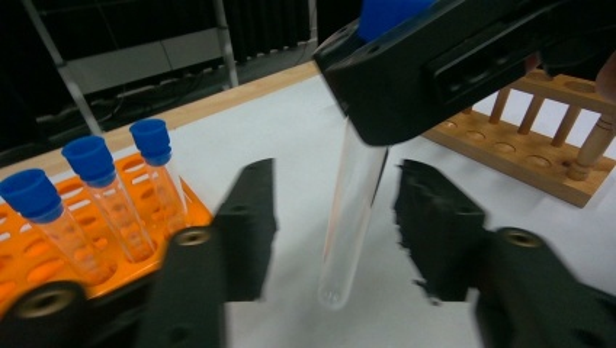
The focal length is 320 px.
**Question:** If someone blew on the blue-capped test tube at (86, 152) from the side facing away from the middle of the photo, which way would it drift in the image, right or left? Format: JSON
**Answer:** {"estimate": "right"}

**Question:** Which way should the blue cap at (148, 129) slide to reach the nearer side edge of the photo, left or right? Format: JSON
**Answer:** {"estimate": "left"}

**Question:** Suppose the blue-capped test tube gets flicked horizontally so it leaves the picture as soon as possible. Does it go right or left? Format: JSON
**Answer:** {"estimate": "left"}

